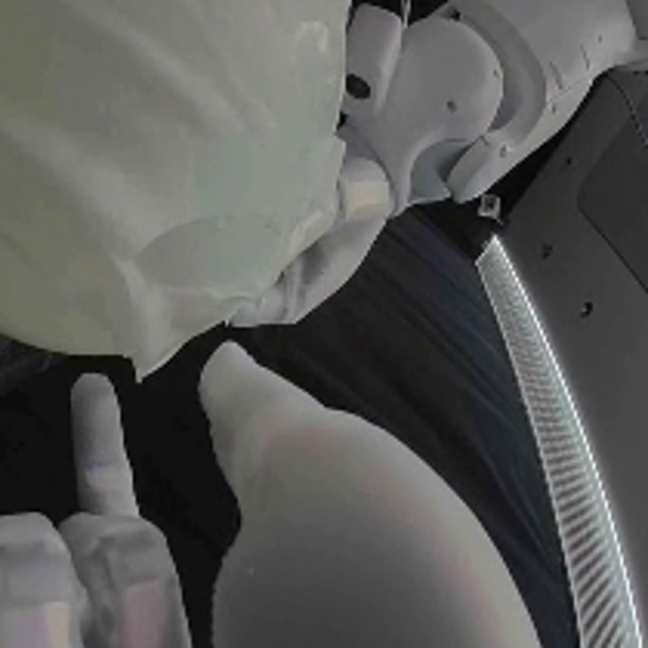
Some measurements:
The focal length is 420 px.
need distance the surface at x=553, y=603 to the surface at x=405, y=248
Approximately 1.30m
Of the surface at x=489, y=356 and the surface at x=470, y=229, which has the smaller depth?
The surface at x=489, y=356
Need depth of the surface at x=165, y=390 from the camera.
Approximately 0.70m
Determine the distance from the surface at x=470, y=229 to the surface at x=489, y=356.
Approximately 1.02m
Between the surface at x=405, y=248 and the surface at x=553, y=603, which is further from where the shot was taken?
The surface at x=405, y=248
